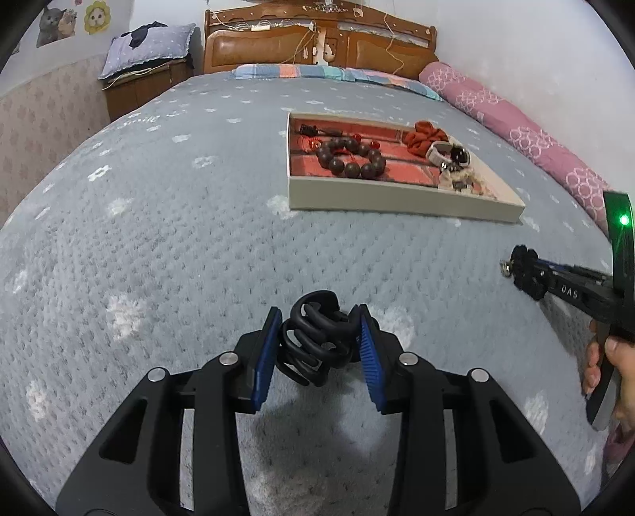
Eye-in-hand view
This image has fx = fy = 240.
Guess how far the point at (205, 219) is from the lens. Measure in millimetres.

about 206 millimetres

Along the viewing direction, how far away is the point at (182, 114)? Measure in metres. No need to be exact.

about 0.48 metres

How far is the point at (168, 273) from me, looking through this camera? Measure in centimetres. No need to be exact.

about 16 centimetres

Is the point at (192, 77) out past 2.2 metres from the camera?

no

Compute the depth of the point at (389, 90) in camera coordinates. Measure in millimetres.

about 1045 millimetres

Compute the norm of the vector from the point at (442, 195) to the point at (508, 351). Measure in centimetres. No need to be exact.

about 17 centimetres

